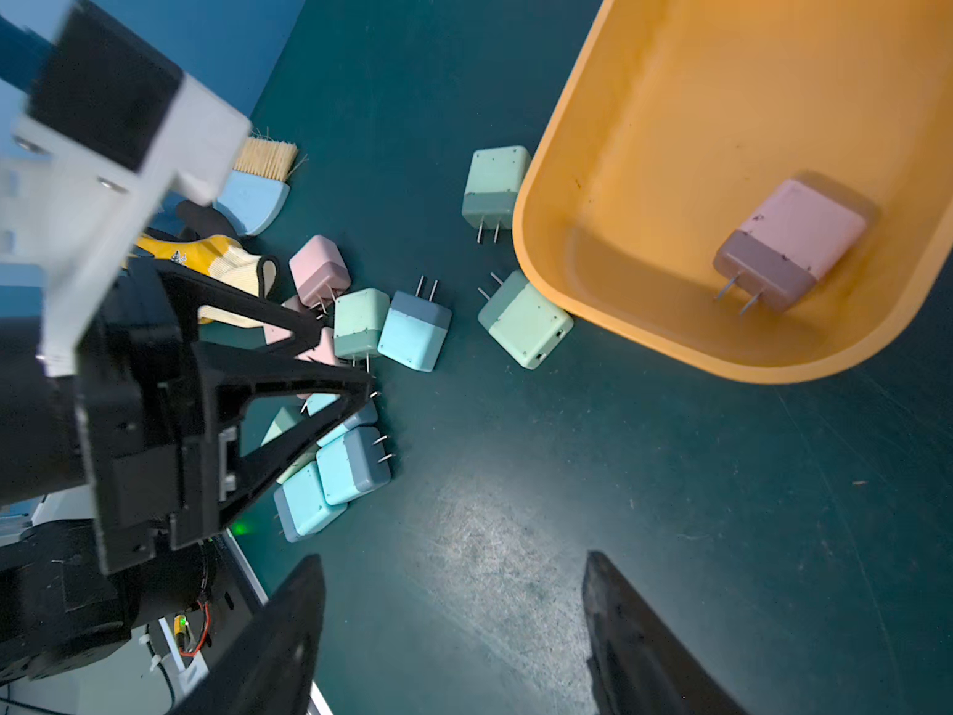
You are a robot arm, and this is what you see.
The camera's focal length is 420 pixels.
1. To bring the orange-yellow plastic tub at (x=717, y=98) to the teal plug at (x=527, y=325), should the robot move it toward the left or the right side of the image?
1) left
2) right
1
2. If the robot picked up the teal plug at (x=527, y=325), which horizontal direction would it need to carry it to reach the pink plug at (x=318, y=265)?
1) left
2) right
1
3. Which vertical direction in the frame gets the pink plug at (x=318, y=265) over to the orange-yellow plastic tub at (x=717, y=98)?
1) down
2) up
2
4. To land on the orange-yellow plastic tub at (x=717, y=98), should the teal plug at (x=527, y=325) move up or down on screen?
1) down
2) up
2
